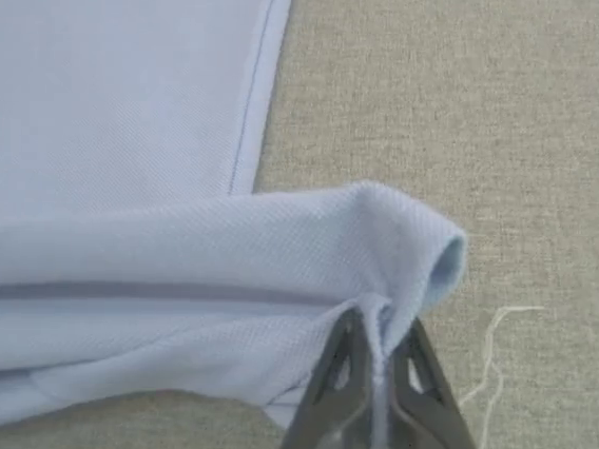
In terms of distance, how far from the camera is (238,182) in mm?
171

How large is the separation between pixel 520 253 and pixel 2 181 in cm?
17.2

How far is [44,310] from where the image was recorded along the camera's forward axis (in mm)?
146

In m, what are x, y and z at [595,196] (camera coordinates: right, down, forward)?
(0.088, -0.009, 0.148)

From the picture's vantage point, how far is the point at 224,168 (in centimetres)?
17.6

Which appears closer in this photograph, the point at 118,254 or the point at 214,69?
the point at 118,254

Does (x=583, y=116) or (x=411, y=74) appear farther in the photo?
(x=411, y=74)

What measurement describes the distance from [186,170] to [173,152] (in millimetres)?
11

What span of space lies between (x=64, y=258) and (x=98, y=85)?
0.100 meters

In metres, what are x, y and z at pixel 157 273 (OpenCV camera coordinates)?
(-0.034, 0.012, 0.131)

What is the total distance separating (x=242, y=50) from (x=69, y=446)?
0.152 m

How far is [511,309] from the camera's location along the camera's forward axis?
0.433 ft

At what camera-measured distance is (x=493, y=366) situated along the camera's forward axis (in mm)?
124

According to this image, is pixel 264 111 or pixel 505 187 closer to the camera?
pixel 505 187

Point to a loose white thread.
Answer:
(488, 346)

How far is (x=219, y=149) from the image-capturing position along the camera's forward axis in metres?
0.182

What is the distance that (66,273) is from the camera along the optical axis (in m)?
0.138

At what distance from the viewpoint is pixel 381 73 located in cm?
19.4
